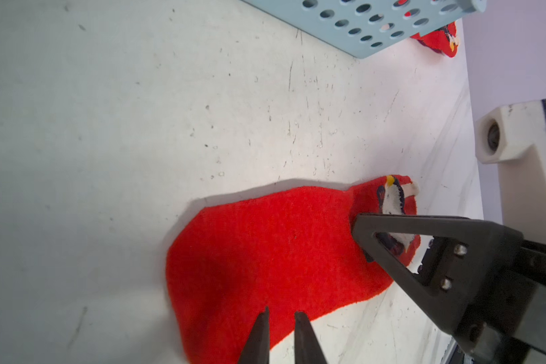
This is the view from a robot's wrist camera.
### Could you tell me how far to the left or right the blue basket seen at column 360, row 25 is from the fingers (inches)?
1.9 to the right

### Per the end effector's camera, does it need to go up or down to point at the blue basket seen at column 360, row 25?
up

### Is the fuzzy red bear-motif sock seen at column 271, row 251 inside 0.8 inches of the manipulator's finger tips?
nope

### how far ahead of the gripper tips is the blue basket seen at column 360, row 25 along its axis
Answer in inches. Digits only.
4.6

